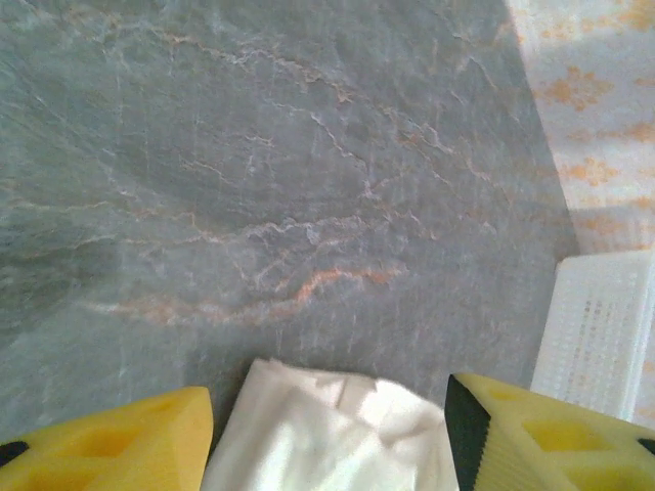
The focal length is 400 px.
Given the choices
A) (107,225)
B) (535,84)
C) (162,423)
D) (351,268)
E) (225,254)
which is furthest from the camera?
(535,84)

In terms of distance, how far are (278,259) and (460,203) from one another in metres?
0.184

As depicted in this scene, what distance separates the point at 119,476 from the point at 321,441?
0.104 meters

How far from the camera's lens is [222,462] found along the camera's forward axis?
16.4 centimetres

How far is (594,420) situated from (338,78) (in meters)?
0.172

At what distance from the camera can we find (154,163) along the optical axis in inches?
5.34

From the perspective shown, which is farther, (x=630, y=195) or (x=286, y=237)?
(x=630, y=195)

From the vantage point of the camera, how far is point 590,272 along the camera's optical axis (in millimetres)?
527

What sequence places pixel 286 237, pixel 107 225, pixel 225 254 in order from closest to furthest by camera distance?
pixel 107 225
pixel 225 254
pixel 286 237

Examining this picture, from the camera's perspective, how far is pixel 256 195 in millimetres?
169

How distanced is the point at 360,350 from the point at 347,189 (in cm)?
9.7

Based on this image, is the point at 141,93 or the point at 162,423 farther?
the point at 141,93

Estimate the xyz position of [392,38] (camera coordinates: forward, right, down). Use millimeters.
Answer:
(220, 38, -114)

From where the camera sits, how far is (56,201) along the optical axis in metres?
0.117

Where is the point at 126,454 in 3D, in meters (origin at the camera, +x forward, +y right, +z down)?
(0.063, -0.031, 0.033)

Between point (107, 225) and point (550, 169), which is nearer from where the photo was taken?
point (107, 225)

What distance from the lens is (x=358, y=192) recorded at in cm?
21.8

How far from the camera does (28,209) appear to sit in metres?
0.112

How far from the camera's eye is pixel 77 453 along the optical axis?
0.067 meters

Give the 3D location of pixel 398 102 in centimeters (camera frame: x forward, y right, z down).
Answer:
(23.2, 4.4, -8.3)

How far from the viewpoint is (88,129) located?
4.72 inches

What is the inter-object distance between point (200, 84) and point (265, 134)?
3.3 centimetres

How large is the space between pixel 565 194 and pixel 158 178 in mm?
560
